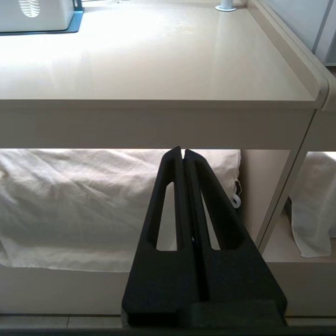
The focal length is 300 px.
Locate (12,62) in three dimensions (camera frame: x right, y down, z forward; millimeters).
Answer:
(-292, -199, 563)

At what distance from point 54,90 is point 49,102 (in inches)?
1.19

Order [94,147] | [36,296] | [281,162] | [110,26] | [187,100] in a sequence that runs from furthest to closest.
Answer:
[36,296] → [110,26] → [281,162] → [94,147] → [187,100]

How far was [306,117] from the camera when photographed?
50.7 cm

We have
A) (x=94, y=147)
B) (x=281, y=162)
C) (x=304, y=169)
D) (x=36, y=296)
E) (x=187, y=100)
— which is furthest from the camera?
(x=36, y=296)

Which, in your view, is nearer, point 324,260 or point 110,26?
point 110,26

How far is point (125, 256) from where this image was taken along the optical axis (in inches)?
32.43

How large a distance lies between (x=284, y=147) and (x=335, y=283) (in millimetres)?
605

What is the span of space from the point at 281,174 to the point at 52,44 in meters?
0.531

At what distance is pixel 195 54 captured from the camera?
60.1cm

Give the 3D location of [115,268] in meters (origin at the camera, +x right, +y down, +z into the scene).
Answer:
(-0.145, 0.270, 0.820)

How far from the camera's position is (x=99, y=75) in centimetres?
52.6

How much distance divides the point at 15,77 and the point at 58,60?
92 mm

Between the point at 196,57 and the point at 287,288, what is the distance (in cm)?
74.8

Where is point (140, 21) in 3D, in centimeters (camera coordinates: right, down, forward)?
(-7.0, -35.9, 75.4)

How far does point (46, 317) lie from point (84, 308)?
0.535 feet

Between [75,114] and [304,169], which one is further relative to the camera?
[304,169]

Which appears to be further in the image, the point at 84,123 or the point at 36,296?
the point at 36,296

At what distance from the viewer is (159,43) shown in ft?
2.120

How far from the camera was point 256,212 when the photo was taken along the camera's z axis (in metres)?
0.760

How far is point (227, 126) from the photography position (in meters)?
0.508

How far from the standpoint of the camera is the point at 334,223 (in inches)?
33.23

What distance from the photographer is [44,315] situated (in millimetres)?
1073
